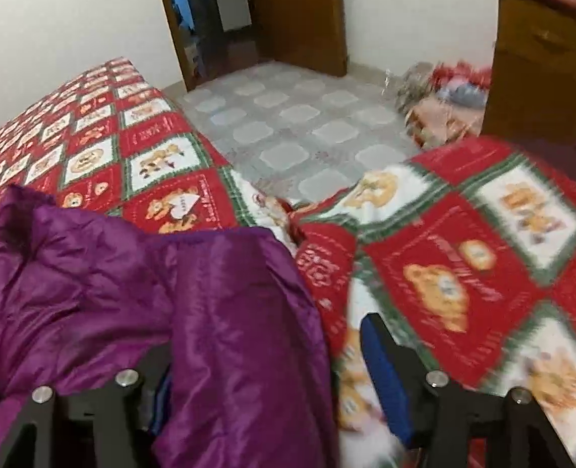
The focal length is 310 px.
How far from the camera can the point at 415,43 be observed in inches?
54.27

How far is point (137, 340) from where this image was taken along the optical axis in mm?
125

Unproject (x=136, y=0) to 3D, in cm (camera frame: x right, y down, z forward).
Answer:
(-102.6, -161.9, 148.3)

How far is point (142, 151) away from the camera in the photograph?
33.7cm

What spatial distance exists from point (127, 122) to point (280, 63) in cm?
237.4

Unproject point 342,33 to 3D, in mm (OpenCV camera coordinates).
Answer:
(377, -1369, 1763)

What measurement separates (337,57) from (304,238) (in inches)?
83.25

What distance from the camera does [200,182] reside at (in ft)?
0.90

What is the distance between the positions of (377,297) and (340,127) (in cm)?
149.0

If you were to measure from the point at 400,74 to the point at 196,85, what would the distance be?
159.1 centimetres

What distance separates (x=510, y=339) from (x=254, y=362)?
14.5 centimetres

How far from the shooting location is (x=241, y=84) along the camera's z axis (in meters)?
2.15

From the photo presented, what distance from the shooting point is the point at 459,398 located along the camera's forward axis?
0.201 feet

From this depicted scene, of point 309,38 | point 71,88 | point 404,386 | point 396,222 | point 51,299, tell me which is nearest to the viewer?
point 404,386

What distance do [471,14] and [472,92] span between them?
0.46m

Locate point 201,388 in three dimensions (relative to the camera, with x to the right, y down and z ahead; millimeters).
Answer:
(-21, 39, 68)

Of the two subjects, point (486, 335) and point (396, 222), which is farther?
point (396, 222)

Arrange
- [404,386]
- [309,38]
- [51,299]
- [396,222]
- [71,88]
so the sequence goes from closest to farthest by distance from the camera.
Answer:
[404,386] → [51,299] → [396,222] → [71,88] → [309,38]

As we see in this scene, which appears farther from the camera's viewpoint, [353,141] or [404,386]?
[353,141]

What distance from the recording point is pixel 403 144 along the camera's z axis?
134.1cm

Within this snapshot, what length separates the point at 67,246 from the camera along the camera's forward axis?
0.16 metres

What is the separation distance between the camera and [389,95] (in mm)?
1682

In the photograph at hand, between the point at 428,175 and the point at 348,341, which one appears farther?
the point at 428,175
